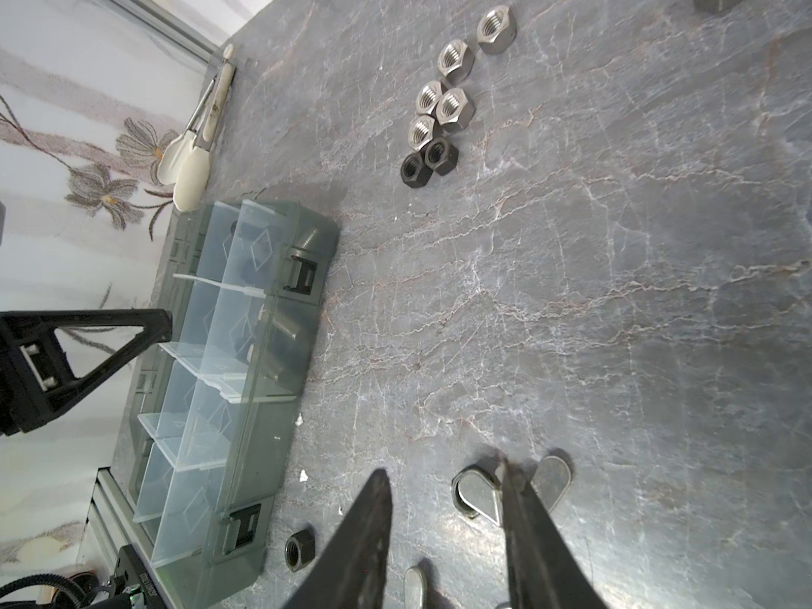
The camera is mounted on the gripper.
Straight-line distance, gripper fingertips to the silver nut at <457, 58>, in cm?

about 26.0 cm

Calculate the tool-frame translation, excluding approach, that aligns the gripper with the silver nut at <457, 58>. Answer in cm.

1.2 cm right, 11.7 cm up

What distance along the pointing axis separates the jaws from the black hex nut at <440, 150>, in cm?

about 19.7 cm

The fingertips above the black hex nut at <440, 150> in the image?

no

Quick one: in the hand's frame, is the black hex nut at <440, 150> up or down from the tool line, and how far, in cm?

6.2 cm up

